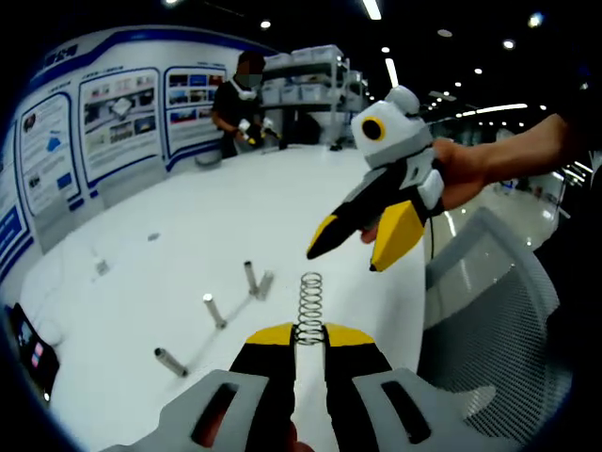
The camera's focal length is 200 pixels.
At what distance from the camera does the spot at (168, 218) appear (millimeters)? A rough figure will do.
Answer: 496 millimetres
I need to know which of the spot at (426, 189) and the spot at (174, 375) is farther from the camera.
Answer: The spot at (174, 375)
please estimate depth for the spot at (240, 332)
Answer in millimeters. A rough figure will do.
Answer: 224 millimetres
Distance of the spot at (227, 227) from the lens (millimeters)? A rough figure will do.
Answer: 450 millimetres
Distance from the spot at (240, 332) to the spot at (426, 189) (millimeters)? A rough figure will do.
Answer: 256 millimetres
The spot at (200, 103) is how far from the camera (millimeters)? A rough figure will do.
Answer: 1837 millimetres
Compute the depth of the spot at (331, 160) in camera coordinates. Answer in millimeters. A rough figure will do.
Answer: 1122 millimetres
